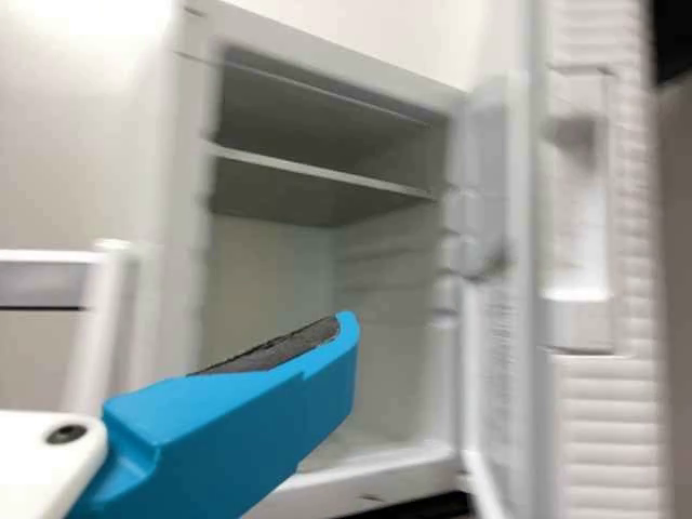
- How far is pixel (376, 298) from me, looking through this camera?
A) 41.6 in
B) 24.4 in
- B)
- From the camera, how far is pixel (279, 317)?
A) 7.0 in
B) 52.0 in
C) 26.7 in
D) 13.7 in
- C)
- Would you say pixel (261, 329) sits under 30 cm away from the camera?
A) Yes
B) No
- B)
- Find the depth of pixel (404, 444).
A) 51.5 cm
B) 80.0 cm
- A)
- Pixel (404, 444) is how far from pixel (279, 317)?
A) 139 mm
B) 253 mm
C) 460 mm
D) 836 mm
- B)
